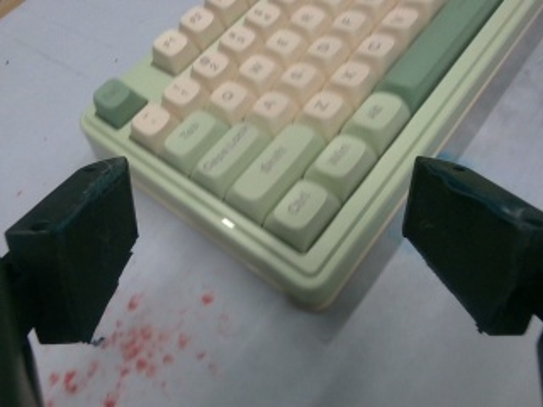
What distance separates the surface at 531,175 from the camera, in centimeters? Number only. 14.4
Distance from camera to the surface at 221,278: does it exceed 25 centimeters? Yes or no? No.
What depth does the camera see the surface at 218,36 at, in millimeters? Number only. 180
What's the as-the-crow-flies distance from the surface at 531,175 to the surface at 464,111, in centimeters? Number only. 3.6
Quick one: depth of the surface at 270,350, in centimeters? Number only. 12.9
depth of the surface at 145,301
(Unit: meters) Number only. 0.148
